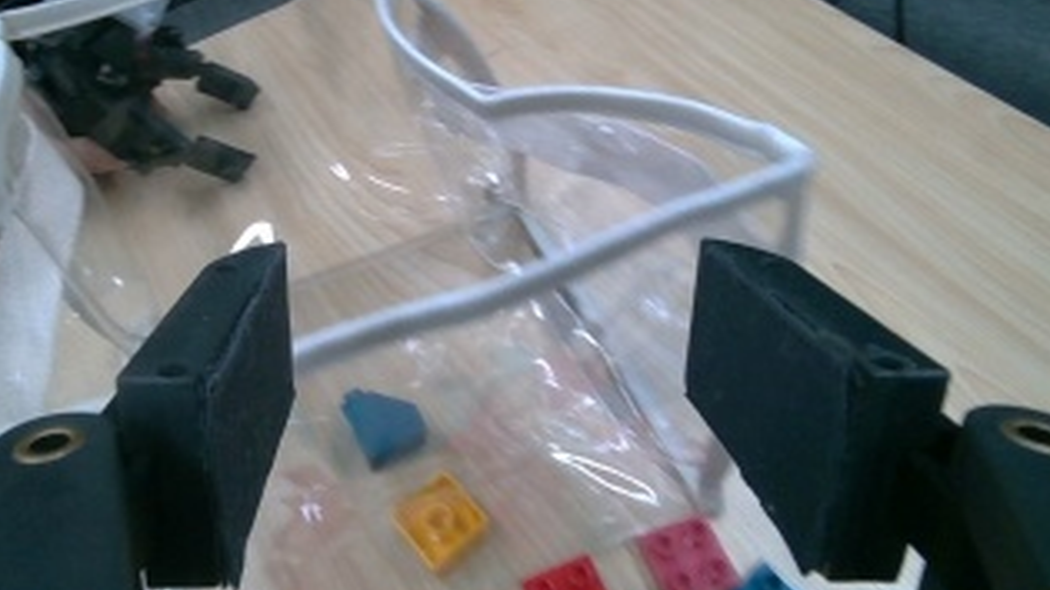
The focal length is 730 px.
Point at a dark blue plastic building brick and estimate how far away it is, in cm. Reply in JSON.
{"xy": [385, 415], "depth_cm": 35.8}
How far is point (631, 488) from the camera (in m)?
0.334
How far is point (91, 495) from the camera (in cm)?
5.8
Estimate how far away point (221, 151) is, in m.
0.456
